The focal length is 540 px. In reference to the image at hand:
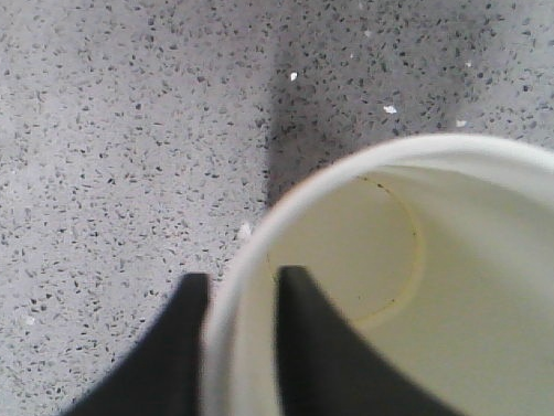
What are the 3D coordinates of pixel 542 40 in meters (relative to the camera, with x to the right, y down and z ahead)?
(0.104, -0.066, 0.220)

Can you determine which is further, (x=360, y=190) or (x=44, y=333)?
(x=44, y=333)

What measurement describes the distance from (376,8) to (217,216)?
10.6 cm

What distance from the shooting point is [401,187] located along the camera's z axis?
196 millimetres

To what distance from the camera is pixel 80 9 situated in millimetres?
215

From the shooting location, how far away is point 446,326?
17.9 cm

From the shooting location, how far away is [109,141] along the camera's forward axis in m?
0.220

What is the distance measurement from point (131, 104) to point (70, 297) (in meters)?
0.087

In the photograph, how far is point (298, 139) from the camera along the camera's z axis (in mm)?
225

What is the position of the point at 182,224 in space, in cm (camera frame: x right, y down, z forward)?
(-3.9, 0.7, 22.8)

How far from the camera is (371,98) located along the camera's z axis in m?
0.224

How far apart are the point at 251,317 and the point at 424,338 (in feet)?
0.187

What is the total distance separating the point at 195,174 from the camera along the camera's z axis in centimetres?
22.5

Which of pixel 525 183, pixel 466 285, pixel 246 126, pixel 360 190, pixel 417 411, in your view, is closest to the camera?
pixel 417 411

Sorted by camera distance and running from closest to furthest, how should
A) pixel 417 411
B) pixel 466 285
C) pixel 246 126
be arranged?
pixel 417 411, pixel 466 285, pixel 246 126

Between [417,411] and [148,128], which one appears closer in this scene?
[417,411]

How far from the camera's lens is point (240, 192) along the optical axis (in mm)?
228

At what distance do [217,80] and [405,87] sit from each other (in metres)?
0.076

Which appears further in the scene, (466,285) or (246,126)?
(246,126)

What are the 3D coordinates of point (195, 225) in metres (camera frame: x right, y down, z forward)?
(-0.034, 0.007, 0.228)

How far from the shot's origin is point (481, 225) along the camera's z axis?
0.523ft

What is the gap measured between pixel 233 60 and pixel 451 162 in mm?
103

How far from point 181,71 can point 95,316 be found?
0.110m
